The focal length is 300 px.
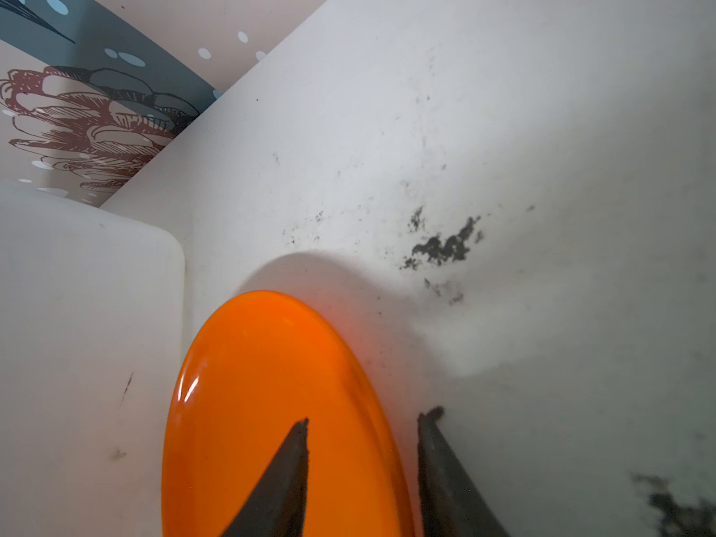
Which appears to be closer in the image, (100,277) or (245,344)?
(245,344)

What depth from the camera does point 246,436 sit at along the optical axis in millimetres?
144

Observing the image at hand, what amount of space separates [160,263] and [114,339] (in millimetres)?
52

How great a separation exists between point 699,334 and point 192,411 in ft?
0.676

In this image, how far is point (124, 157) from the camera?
13.33 inches

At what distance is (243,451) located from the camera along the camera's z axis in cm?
14.5

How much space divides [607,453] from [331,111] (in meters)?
0.157

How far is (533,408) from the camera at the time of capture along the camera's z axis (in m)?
0.082

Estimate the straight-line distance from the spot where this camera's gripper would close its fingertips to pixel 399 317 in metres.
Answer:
0.039

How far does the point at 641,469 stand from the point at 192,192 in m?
0.275

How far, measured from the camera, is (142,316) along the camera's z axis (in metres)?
0.183

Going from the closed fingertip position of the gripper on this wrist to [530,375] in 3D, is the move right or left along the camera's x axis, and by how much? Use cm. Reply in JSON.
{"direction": "right", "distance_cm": 4.7}

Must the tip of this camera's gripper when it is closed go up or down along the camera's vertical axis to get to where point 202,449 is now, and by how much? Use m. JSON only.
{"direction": "down", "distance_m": 0.041}

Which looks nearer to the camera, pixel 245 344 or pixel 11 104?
pixel 245 344

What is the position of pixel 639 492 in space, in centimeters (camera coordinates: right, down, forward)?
(6.4, 4.8, 6.7)

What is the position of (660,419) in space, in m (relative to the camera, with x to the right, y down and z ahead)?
(0.068, 0.032, 0.067)

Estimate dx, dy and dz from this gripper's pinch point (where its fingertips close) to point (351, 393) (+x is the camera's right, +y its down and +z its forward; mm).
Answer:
(-3, -8, 12)

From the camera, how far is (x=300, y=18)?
18.7 cm

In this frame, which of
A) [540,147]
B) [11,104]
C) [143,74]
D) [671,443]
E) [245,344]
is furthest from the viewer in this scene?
[11,104]

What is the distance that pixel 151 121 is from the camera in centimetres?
28.5

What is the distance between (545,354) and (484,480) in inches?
1.53

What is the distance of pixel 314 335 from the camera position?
0.120 meters

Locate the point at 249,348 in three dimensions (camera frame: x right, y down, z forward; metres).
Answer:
(-0.052, 0.036, 0.147)

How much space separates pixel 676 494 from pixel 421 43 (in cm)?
14.9

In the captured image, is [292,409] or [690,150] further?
[292,409]

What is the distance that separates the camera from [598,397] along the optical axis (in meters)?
0.074

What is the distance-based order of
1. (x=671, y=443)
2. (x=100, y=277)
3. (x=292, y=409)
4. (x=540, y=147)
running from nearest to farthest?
(x=671, y=443), (x=540, y=147), (x=292, y=409), (x=100, y=277)
